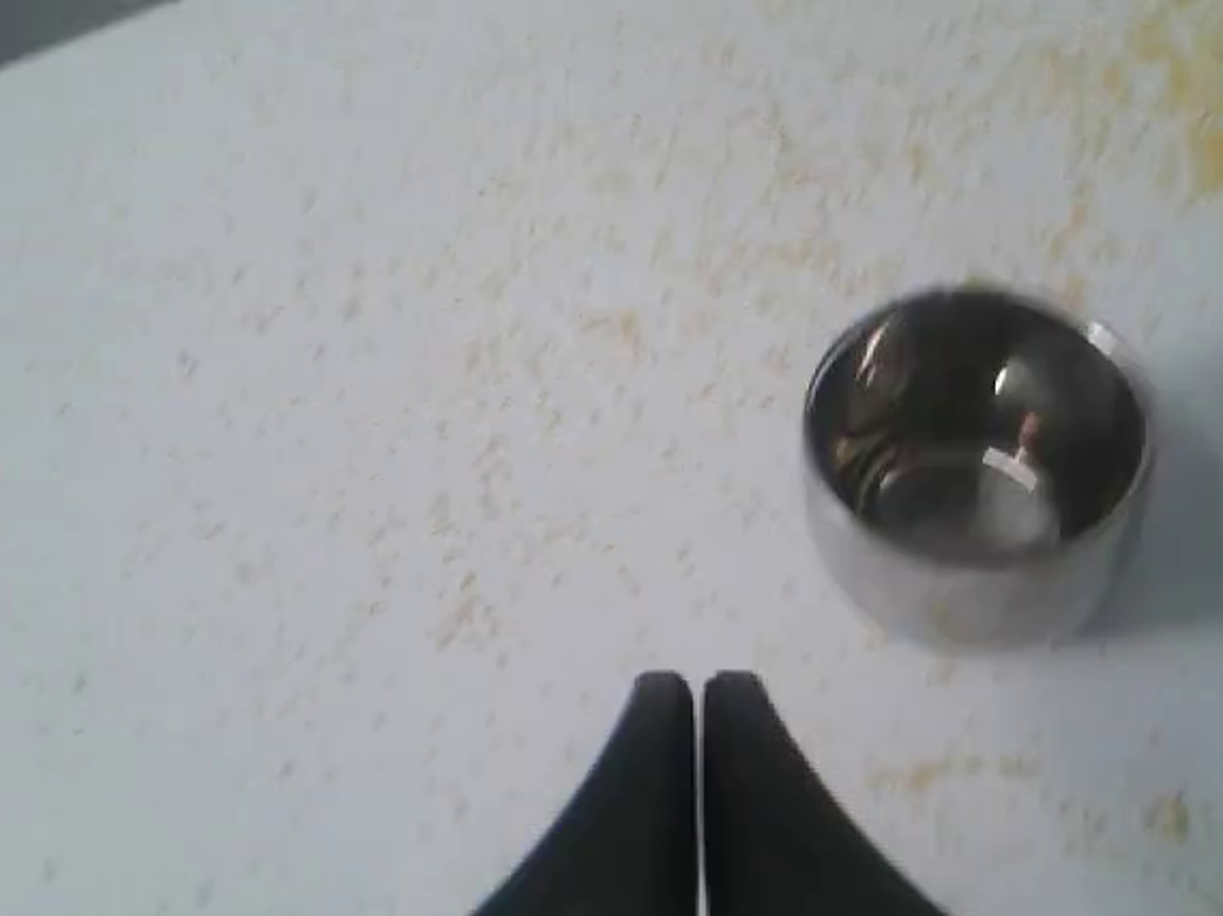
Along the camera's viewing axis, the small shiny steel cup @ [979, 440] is two hundred fifty-seven millimetres out.
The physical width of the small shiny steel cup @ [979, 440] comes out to sixty-four millimetres.
